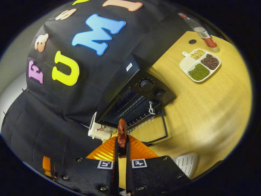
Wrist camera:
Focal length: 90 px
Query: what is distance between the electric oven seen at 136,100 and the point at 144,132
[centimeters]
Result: 17.6
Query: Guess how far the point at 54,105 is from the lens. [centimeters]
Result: 77.7
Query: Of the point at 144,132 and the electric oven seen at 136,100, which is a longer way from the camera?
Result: electric oven seen at 136,100
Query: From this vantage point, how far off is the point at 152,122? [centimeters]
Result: 32.0
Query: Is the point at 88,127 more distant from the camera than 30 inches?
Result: yes
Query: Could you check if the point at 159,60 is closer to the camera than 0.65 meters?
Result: yes
